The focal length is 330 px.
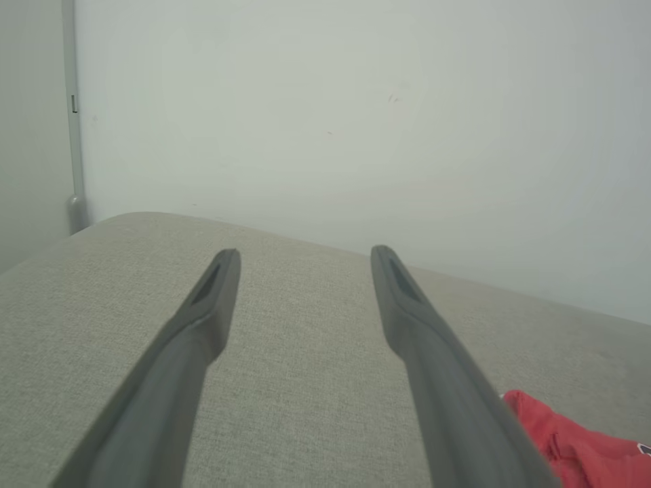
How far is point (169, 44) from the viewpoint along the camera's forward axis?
622 millimetres

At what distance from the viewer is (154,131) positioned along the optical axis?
69.8 centimetres

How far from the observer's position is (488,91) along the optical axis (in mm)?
615

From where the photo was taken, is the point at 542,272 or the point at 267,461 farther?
the point at 542,272

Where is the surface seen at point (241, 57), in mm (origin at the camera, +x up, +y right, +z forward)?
(360, -161, 624)

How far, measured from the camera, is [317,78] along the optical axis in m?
0.630

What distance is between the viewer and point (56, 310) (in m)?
0.296

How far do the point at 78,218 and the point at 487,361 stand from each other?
0.884 metres

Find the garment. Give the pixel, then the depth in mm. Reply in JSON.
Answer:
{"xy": [593, 454], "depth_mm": 253}

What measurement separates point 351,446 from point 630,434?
0.278 meters

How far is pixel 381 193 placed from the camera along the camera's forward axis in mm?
711

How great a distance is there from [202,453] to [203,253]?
26.2cm

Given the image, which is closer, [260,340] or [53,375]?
[53,375]

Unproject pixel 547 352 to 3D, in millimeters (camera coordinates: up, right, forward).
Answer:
(-128, 261, 394)

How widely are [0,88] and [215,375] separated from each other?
633 millimetres

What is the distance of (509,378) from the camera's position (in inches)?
13.32

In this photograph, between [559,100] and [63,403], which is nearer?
[63,403]

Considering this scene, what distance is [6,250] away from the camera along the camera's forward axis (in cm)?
60.7
